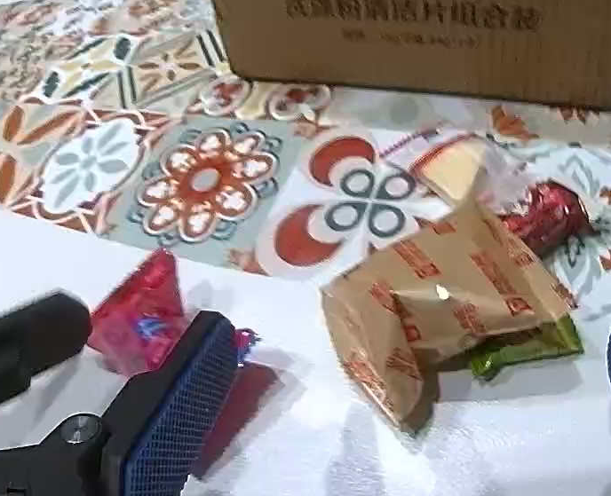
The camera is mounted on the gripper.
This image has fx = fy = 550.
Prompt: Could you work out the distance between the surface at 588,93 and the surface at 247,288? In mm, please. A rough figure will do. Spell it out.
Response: one hundred ninety-three millimetres

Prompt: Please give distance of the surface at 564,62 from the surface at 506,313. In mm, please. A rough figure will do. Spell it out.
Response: one hundred fifty-one millimetres

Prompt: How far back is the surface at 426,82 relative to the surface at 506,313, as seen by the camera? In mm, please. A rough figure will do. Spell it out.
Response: one hundred twenty-four millimetres

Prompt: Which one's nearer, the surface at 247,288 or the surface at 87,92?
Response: the surface at 247,288

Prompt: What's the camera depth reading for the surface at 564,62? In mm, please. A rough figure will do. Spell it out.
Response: two hundred thirty-five millimetres

